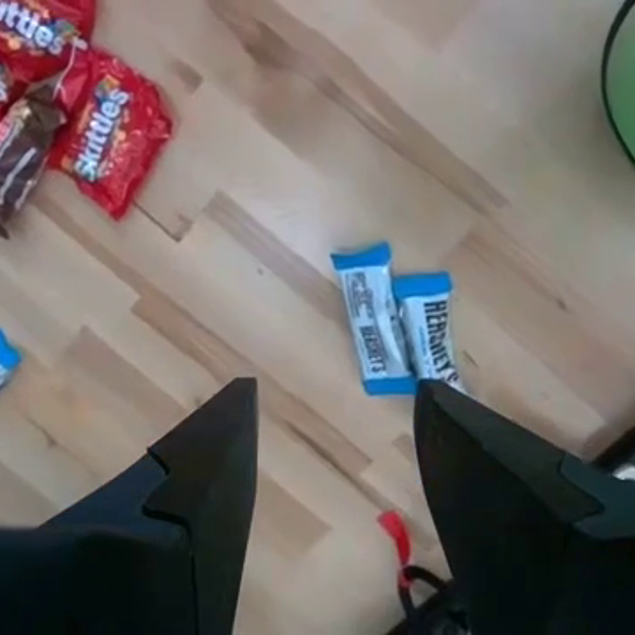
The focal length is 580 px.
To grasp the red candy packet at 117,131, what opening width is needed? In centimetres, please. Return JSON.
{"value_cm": 5.9}
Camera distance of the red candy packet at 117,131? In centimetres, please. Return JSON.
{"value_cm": 33.7}
